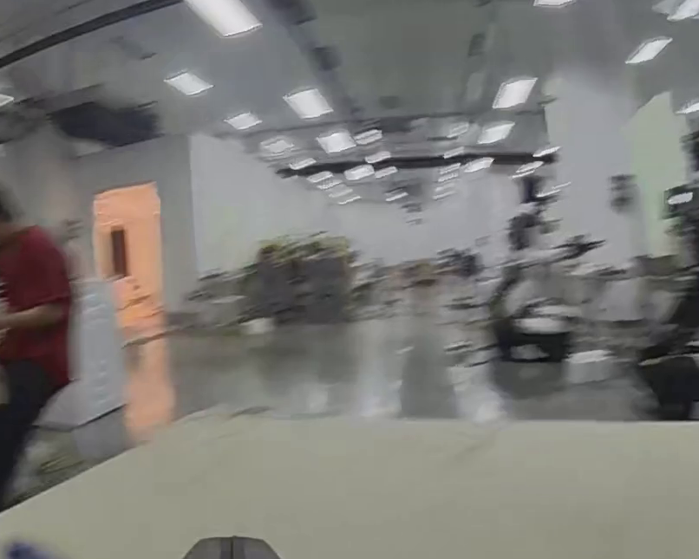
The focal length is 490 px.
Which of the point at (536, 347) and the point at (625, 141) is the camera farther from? point at (625, 141)
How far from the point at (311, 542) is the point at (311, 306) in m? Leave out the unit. 6.70
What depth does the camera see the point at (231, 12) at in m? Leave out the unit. 4.35
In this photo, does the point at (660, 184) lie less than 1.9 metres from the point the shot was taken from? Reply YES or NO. NO.
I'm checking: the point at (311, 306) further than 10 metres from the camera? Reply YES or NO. NO.
